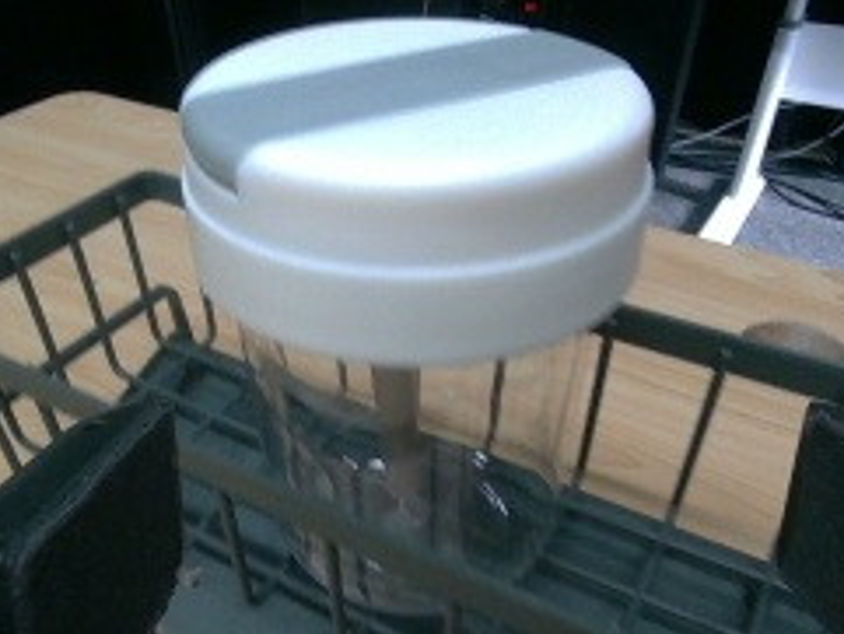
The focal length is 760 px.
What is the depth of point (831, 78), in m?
1.476
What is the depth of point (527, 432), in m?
0.138
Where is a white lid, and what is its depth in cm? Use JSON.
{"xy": [425, 155], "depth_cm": 10.5}
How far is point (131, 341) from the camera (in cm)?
34.6
